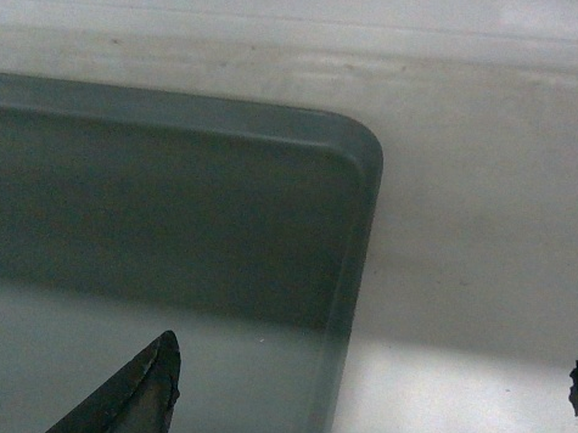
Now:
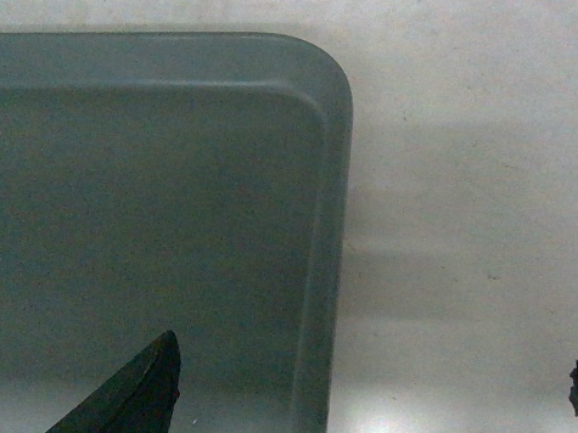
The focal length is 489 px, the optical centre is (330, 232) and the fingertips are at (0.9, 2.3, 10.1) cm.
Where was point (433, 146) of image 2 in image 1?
[434, 200]
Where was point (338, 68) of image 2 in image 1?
[376, 141]
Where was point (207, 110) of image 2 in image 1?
[278, 156]
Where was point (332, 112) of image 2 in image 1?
[368, 168]
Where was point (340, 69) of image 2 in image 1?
[377, 142]
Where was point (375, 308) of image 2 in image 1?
[385, 293]
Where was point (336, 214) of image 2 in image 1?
[364, 231]
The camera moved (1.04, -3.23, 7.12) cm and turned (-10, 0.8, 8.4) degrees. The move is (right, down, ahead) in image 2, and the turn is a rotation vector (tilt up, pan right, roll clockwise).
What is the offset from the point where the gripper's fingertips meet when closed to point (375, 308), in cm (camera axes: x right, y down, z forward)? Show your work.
Same point in image 1: (385, 293)
Lens distortion: small
Corrected for the turn = (385, 293) rotated by (10, -0.8, -8.4) degrees = (380, 199)
Shift in y = 199 - 308 = -109 px
Pixels from centre = 199 - 232 = -33 px
Depth = (focal length * move down - pixels from centre * move ahead) / shift = (489 * (-3.23) - (-33) * 7.12) / (-109) = (-1579.47 - (-234.96)) / (-109) = -1344.51 / (-109) = 12.3 cm
Right of the camera = (x - centre x) * depth / focal length = (375 - 330) * 12.3 / 489 = 1.1 cm
Down from the camera = (y - centre y) * depth / focal length = (308 - 232) * 12.3 / 489 = 1.9 cm
From the fingertips = (right, down, depth) - fingertips = (1.1, 1.9, 12.3) - (0.9, 2.3, 10.1) = (0.2, -0.4, 2.2) cm
Between the fingers? no
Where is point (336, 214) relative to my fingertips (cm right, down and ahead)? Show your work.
Same point in image 1: (364, 231)
Lens distortion: small
Corrected for the turn = (364, 231) rotated by (10, -0.8, -8.4) degrees = (351, 141)
Shift in y = 141 - 214 = -73 px
Pixels from centre = 141 - 232 = -91 px
Depth = (focal length * move down - pixels from centre * move ahead) / shift = (489 * (-3.23) - (-91) * 7.12) / (-73) = (-1579.47 - (-647.92)) / (-73) = -931.55 / (-73) = 12.8 cm
Right of the camera = (x - centre x) * depth / focal length = (336 - 330) * 12.8 / 489 = 0.2 cm
Down from the camera = (y - centre y) * depth / focal length = (214 - 232) * 12.8 / 489 = -0.5 cm
From the fingertips = (right, down, depth) - fingertips = (0.2, -0.5, 12.8) - (0.9, 2.3, 10.1) = (-0.7, -2.8, 2.7) cm
Between the fingers? no
